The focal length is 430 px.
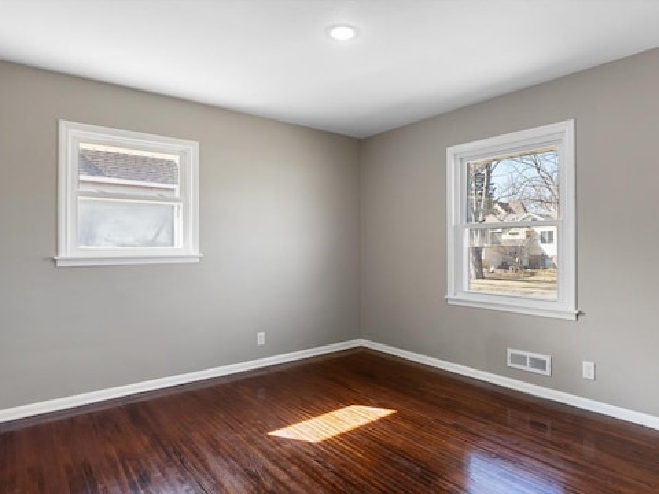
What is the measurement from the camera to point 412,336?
4.58 meters

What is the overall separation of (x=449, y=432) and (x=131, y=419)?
7.32 feet

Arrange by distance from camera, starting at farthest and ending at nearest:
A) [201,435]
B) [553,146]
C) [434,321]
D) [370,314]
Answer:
[370,314], [434,321], [553,146], [201,435]

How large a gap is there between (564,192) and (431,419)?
200 cm

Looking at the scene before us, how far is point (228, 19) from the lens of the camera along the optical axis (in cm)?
253

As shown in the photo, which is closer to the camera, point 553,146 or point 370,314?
point 553,146

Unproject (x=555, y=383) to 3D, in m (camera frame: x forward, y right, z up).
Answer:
(3.34, 1.80, -1.09)

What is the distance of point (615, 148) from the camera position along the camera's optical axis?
2980mm

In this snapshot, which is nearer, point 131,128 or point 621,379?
point 621,379

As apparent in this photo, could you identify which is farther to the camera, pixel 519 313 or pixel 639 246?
pixel 519 313

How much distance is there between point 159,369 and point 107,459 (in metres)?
1.25

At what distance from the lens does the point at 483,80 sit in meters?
3.37

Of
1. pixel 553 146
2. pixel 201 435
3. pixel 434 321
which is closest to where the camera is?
pixel 201 435

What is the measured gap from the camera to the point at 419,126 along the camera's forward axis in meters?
4.49

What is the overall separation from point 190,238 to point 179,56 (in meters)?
1.57

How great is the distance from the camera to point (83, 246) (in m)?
3.45

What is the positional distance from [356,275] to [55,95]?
3401mm

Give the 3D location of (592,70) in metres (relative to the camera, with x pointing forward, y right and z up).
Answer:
(3.10, 1.95, 1.31)

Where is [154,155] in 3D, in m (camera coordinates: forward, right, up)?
(3.82, -1.53, 0.80)

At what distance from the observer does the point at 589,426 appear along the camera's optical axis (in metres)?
2.85

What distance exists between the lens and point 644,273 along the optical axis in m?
2.86

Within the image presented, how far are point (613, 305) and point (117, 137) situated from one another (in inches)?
159

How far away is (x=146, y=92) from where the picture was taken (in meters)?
3.72
